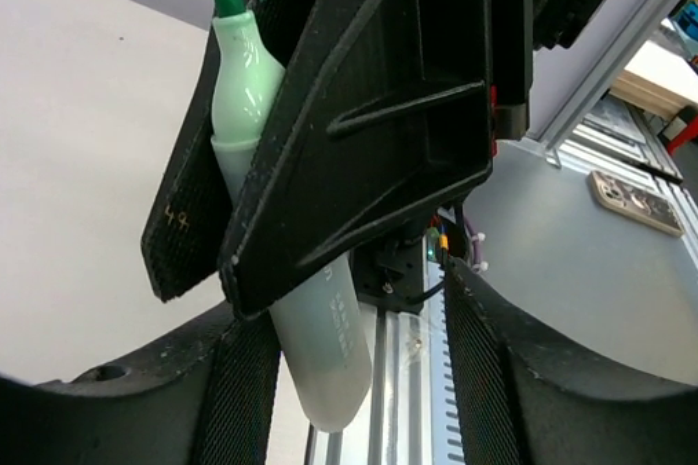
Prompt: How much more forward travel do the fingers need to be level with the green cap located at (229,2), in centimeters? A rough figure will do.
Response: 2

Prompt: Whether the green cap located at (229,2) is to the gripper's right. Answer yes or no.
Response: No

